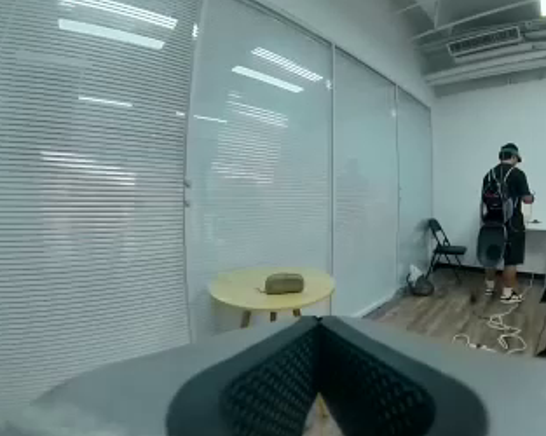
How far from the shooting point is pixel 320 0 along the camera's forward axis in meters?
1.691

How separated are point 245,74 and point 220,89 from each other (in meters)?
0.208

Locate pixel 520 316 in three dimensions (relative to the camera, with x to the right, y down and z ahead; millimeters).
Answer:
(2158, 977, 1719)

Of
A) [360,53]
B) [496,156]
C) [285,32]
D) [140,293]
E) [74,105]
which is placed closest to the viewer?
[74,105]

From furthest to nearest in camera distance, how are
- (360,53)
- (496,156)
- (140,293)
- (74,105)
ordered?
(496,156), (360,53), (140,293), (74,105)

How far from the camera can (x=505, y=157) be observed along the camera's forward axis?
2.031 m

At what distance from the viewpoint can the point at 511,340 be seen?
144.9cm

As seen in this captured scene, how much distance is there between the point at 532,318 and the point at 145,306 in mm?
2945

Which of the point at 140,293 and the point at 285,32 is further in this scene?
the point at 285,32

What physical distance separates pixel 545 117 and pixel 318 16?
10.091 feet

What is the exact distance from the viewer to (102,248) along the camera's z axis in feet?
3.631

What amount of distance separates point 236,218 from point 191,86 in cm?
76.3

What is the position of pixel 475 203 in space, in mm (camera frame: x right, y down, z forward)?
(2679, -133, 2908)

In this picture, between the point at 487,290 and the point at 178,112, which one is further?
the point at 487,290

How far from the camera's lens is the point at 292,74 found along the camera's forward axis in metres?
1.655

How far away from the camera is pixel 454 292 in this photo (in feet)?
8.224

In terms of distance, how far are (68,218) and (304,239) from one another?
137.3cm

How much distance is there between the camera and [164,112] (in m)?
1.210

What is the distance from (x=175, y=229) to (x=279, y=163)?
75.7 cm

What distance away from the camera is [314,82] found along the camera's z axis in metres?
1.786

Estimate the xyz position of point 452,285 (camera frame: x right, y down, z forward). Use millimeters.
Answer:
(2098, 863, 2701)

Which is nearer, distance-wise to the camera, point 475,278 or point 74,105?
point 74,105

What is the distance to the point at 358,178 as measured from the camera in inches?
85.25
